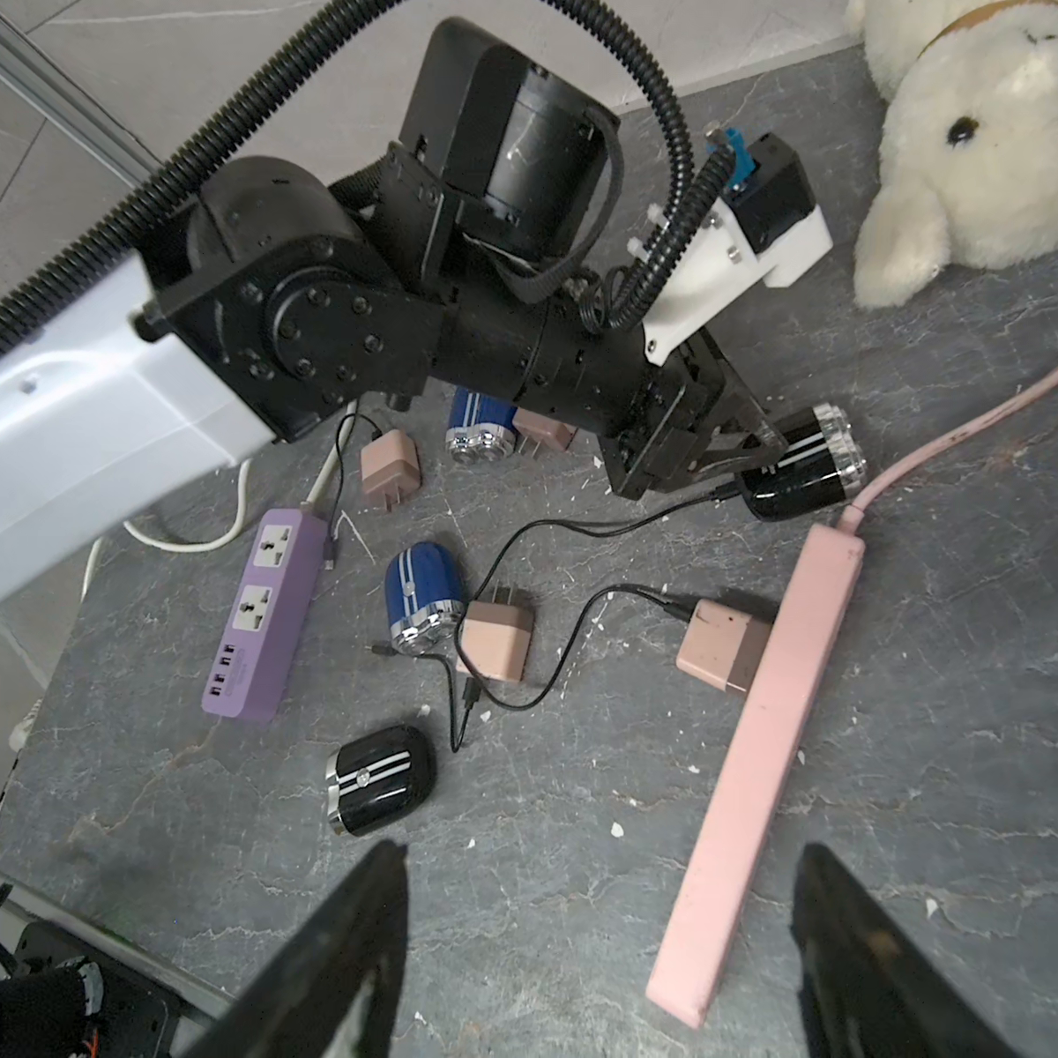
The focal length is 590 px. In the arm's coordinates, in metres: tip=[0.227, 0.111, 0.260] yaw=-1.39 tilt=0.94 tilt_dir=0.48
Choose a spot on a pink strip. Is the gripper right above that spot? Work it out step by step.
Pink strip: at (828, 567)
Where the gripper would land: (789, 830)
Error right in the image ≈ 0.037 m
Error up in the image ≈ 0.115 m
Image right, in the arm's axes = (cos(yaw), sin(yaw)) = (cos(-1.39), sin(-1.39)) = (0.180, -0.984)
Image up, in the arm's axes = (-sin(yaw), cos(yaw)) = (0.984, 0.180)
Move = error right · image right + error up · image up = 0.037 · (0.180, -0.984) + 0.115 · (0.984, 0.180) = (0.120, -0.016) m
Target = tip + move = (0.227, 0.111) + (0.120, -0.016) = (0.347, 0.095) m
Distance to move = √(0.120² + (-0.016)²) = 0.121 m
Lined up (within 0.02 m)? 0.121 ≥ 0.02, so no
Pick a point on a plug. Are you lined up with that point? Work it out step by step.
Plug: at (722, 648)
Where the gripper would land: (789, 830)
Error right in the image ≈ -0.022 m
Error up in the image ≈ 0.084 m
Image right, in the arm's axes = (cos(yaw), sin(yaw)) = (cos(-1.39), sin(-1.39)) = (0.180, -0.984)
Image up, in the arm's axes = (-sin(yaw), cos(yaw)) = (0.984, 0.180)
Move = error right · image right + error up · image up = -0.022 · (0.180, -0.984) + 0.084 · (0.984, 0.180) = (0.079, 0.037) m
Target = tip + move = (0.227, 0.111) + (0.079, 0.037) = (0.306, 0.148) m
Distance to move = √(0.079² + 0.037²) = 0.087 m
Lined up (within 0.02 m)? 0.087 ≥ 0.02, so no
